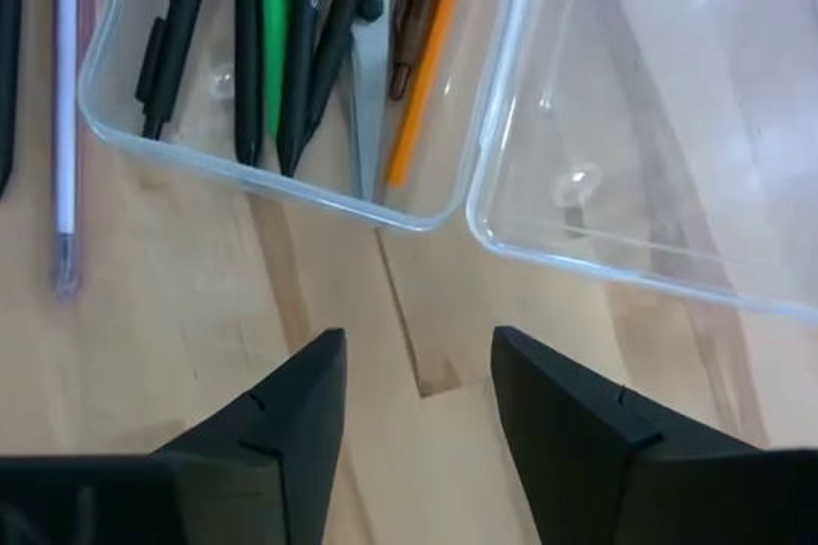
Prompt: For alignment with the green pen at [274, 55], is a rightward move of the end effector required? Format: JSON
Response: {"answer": false}

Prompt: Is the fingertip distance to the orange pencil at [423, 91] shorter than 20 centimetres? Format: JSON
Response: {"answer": true}

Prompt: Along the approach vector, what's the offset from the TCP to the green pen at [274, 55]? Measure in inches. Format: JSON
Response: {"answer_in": 4.0}

